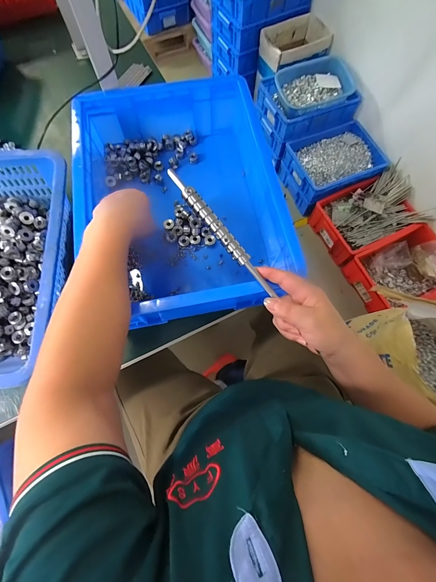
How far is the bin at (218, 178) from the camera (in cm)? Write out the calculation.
Opposite edges: (187, 81), (187, 317)
True size ~ 40.7 cm
Size in pixels = 317 - 81 = 236 px
Focal length ~ 260 px
Depth = focal length * true size / size in pixels = 260 * 40.7 / 236 = 44.8 cm
